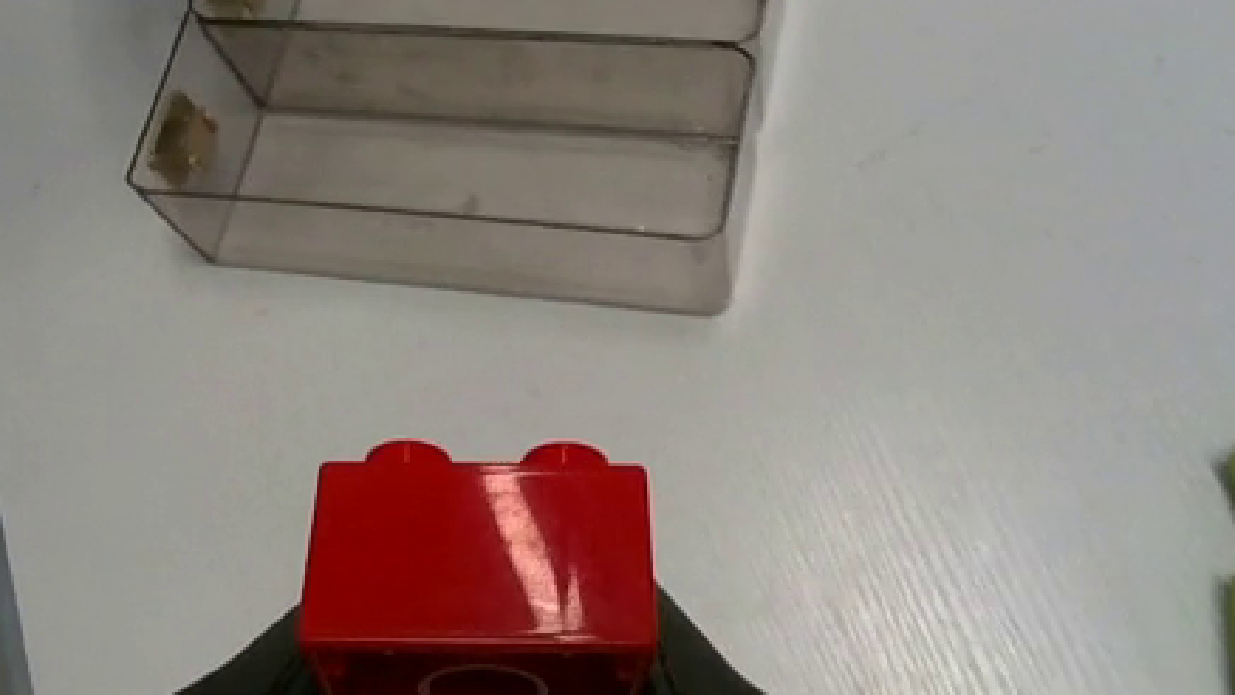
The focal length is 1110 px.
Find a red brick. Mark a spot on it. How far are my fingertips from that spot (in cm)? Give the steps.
Where the fingertips would meet: at (496, 600), depth ≈ 14.9 cm
Red brick: at (479, 560), depth ≈ 10.0 cm
Ahead = object depth − fingertip depth = 10.0 − 14.9 = -4.9 cm
Right of the fingertips ≈ 0.0 cm
Down from the fingertips ≈ -0.9 cm
Total distance = √(ahead² + right² + down²) = √((-4.9)² + 0.0² + (-0.9)²) = 5.0 cm
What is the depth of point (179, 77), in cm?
44.2
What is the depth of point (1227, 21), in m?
0.42
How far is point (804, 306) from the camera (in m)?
0.42
